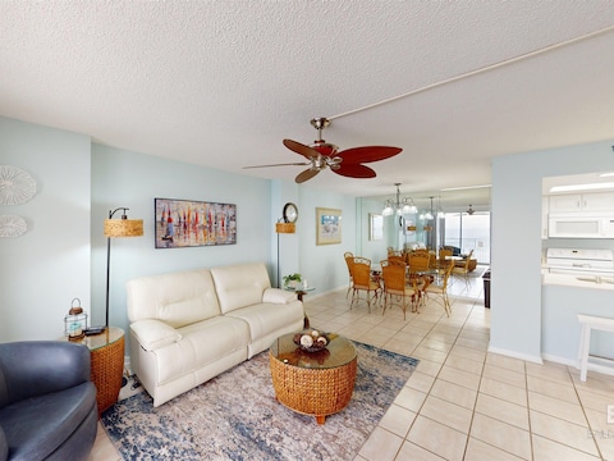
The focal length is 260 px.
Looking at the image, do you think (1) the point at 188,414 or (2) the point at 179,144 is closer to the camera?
(1) the point at 188,414

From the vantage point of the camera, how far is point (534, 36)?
4.33 ft

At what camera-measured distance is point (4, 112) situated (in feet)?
5.90

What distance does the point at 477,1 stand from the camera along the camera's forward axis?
110cm

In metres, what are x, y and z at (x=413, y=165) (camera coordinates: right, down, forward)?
(1.42, -0.89, 3.78)

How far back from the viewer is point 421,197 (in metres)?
7.72

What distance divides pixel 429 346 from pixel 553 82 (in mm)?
2969

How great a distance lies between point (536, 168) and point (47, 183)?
4.94 m

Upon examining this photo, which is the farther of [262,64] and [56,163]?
[56,163]

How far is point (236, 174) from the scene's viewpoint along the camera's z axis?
4.09m

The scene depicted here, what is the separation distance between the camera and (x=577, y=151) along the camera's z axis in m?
3.02

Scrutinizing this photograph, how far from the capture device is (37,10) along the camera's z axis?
3.15 feet

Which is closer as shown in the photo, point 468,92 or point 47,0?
point 47,0

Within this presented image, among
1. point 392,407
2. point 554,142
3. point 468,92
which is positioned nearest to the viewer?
point 468,92

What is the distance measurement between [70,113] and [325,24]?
2030 mm

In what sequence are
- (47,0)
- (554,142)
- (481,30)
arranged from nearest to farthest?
(47,0), (481,30), (554,142)

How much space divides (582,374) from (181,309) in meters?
4.12

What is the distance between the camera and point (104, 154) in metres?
2.63

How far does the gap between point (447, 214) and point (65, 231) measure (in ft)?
38.9

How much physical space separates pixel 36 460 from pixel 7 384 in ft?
2.33

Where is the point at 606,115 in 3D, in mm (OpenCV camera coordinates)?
(2293, -887, 2283)

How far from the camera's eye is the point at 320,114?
6.68ft

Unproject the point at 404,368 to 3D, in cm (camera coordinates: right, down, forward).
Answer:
(102, 148, 294)
